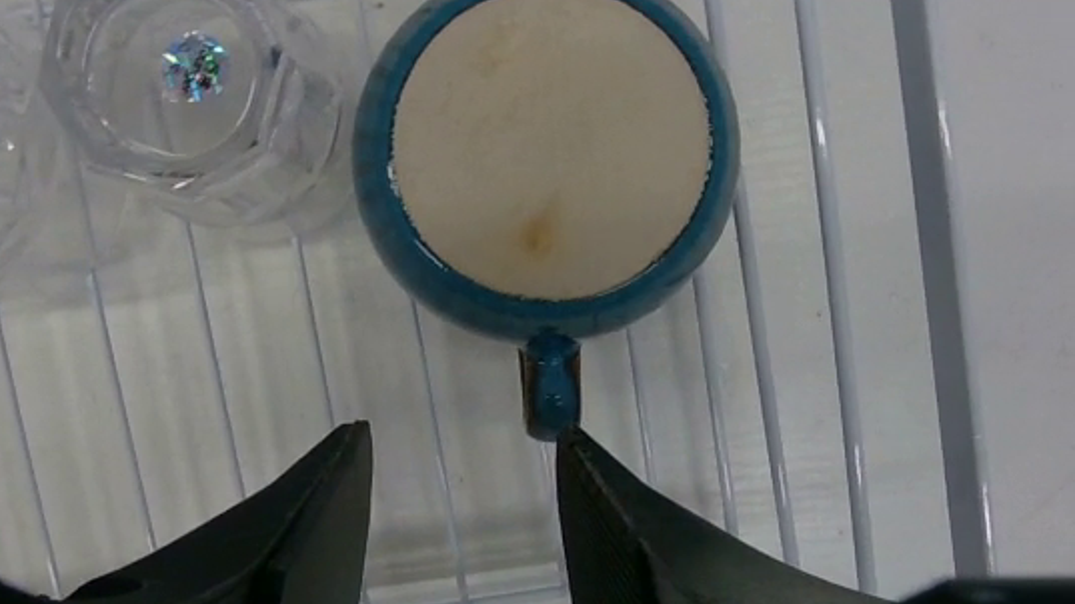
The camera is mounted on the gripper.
the teal mug near [545, 141] width: 7.8 cm
distance the blue mug near [545, 323] to the teal mug near [545, 141]: 3.7 cm
grip width for the blue mug near [545, 323]: 7.8 cm
farther of the teal mug near [545, 141] and the dish rack: The dish rack
